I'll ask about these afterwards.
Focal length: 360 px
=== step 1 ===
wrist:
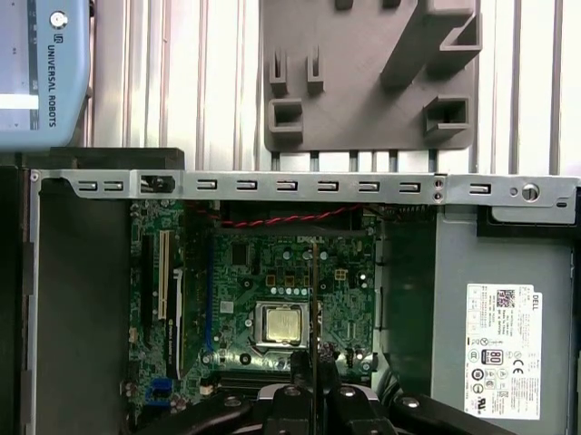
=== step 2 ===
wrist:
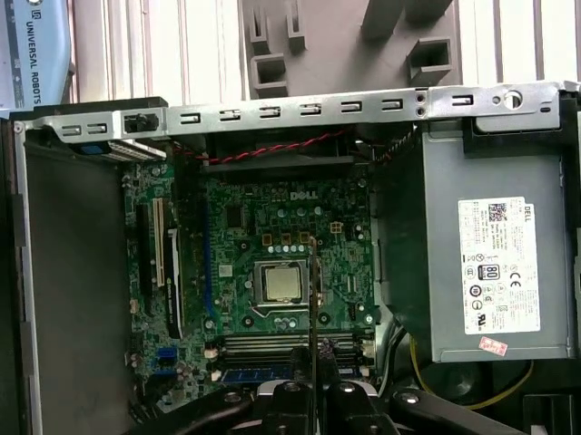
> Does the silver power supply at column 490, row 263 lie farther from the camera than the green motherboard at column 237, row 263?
nope
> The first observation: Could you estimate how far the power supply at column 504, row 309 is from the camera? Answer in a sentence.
The depth at the power supply at column 504, row 309 is 20.4 centimeters.
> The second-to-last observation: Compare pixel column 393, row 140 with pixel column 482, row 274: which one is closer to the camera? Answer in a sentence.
Comparing how far pixel column 393, row 140 and pixel column 482, row 274 are from the camera, the nearer is pixel column 482, row 274.
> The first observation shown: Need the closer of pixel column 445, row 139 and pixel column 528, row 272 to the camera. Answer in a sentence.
When pixel column 445, row 139 and pixel column 528, row 272 are compared by distance to the camera, the closer is pixel column 528, row 272.
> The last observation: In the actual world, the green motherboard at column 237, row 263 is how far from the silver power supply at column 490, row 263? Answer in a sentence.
Measured point to point, the green motherboard at column 237, row 263 and the silver power supply at column 490, row 263 are 22.5 centimeters apart.
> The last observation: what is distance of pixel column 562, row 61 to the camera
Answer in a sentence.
The range from the camera to pixel column 562, row 61 is 34.8 centimeters.
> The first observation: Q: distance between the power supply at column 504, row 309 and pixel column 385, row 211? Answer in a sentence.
The straight-line distance between the power supply at column 504, row 309 and pixel column 385, row 211 is 14.3 centimeters.
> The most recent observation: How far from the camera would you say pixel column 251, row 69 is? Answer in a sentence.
Pixel column 251, row 69 appears at a camera distance of 32.4 centimeters.
